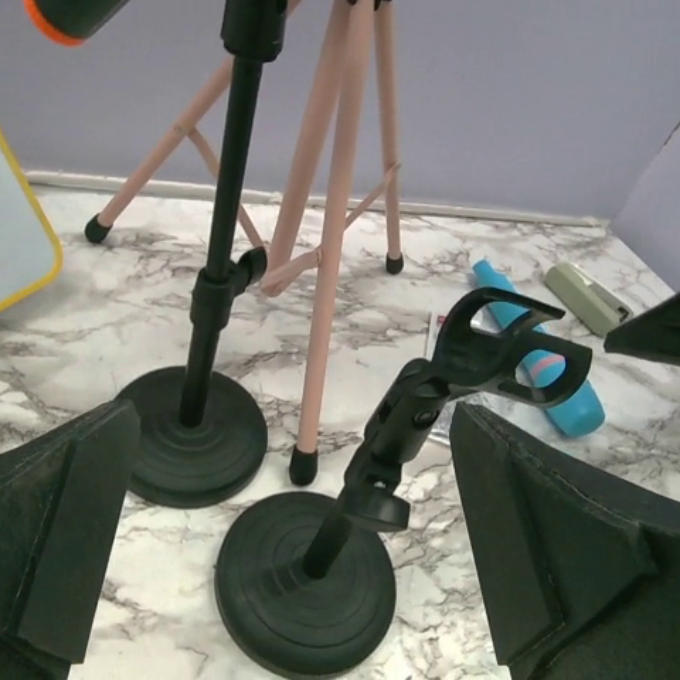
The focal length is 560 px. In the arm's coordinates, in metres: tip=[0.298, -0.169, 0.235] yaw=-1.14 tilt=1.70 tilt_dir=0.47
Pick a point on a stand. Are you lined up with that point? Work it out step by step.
Stand: at (305, 577)
Spot straight below the gripper: (195, 678)
Gap right in the picture ≈ 0.052 m
Gap up in the picture ≈ 0.052 m
Picture right, in the arm's axes = (cos(yaw), sin(yaw)) = (cos(-1.14), sin(-1.14)) = (0.418, -0.909)
Picture up, in the arm's axes = (-sin(yaw), cos(yaw)) = (0.909, 0.418)
Move = gap right × picture right + gap up × picture up = 0.052 × (0.418, -0.909) + 0.052 × (0.909, 0.418) = (0.069, -0.026) m
Target = tip + move = (0.298, -0.169) + (0.069, -0.026) = (0.367, -0.195) m
Distance to move = √(0.069² + (-0.026)²) = 0.074 m
Lined up (within 0.02 m)? 0.074 ≥ 0.02, so no
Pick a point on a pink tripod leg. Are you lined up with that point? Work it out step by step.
Pink tripod leg: at (359, 41)
Spot straight below the gripper: (195, 678)
Gap right in the picture ≈ 0.019 m
Gap up in the picture ≈ 0.250 m
Picture right, in the arm's axes = (cos(yaw), sin(yaw)) = (cos(-1.14), sin(-1.14)) = (0.418, -0.909)
Picture up, in the arm's axes = (-sin(yaw), cos(yaw)) = (0.909, 0.418)
Move = gap right × picture right + gap up × picture up = 0.019 × (0.418, -0.909) + 0.250 × (0.909, 0.418) = (0.235, 0.087) m
Target = tip + move = (0.298, -0.169) + (0.235, 0.087) = (0.533, -0.082) m
Distance to move = √(0.235² + 0.087²) = 0.251 m
Lined up (within 0.02 m)? 0.251 ≥ 0.02, so no
